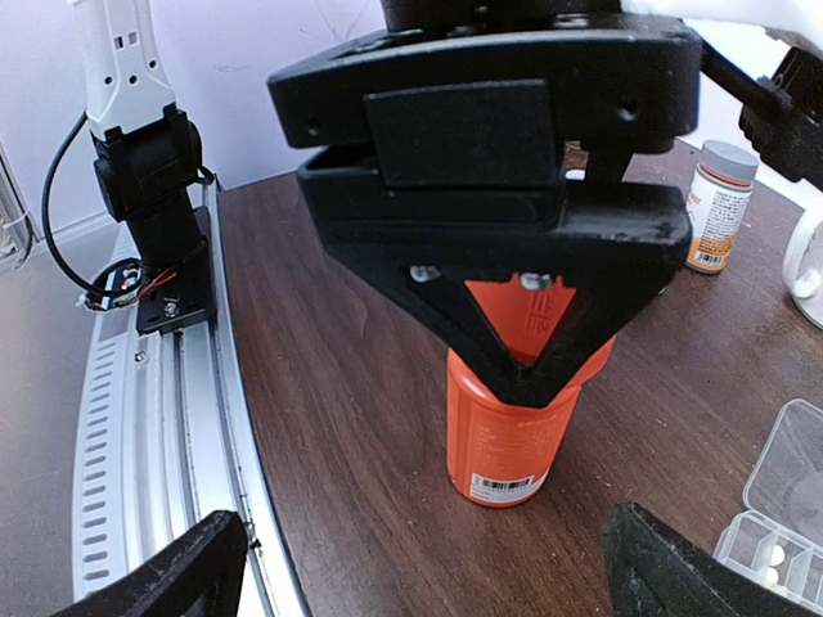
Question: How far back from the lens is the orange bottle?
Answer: I'd say 15.8 centimeters.

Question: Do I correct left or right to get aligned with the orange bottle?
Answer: Going by the photo, right.

